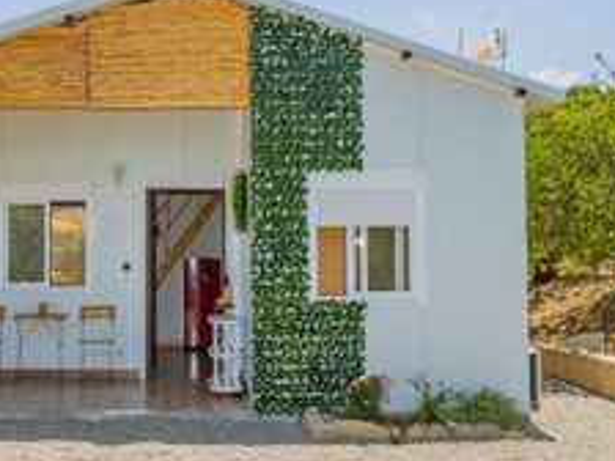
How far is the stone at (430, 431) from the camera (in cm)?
781.2
